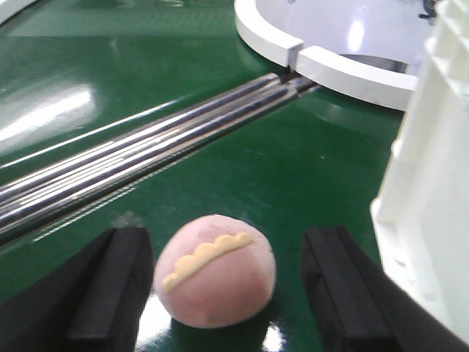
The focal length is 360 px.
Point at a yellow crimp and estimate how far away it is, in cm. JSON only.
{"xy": [204, 255], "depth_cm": 24.4}
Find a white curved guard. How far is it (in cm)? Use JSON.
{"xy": [344, 62], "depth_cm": 50.8}
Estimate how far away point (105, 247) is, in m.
0.10
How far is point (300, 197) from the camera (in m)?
0.38
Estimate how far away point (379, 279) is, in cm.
8.4
